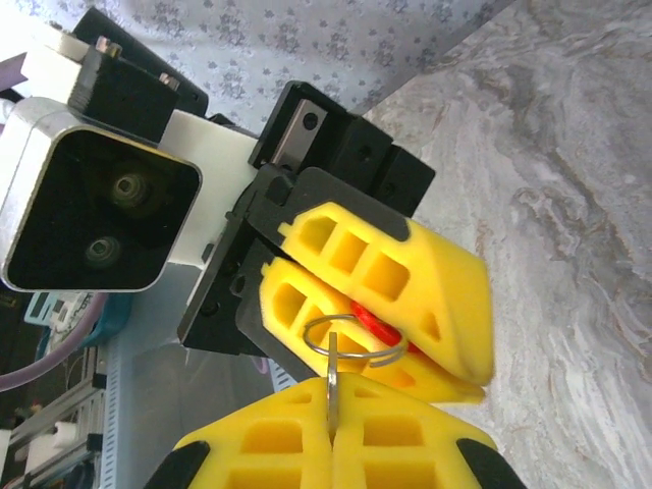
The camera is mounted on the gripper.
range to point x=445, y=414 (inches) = 2.8
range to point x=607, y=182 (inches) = 16.8
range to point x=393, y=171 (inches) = 6.1
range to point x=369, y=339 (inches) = 4.0
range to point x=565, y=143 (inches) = 18.6
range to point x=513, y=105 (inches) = 21.0
